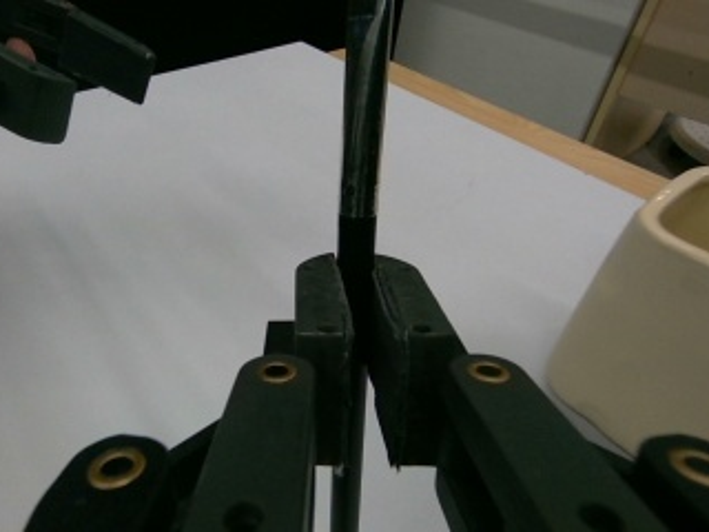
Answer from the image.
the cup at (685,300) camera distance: 18.2 cm
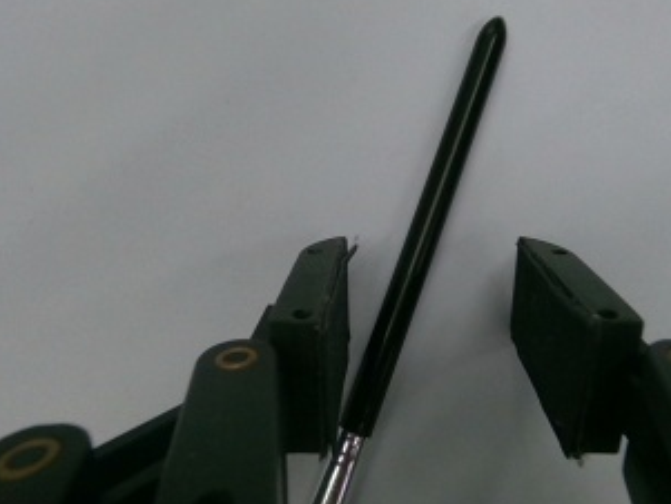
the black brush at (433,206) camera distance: 11.0 cm
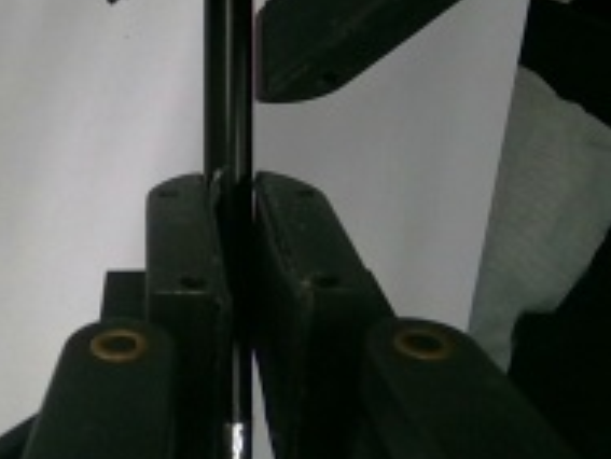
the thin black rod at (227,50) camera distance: 9.1 cm
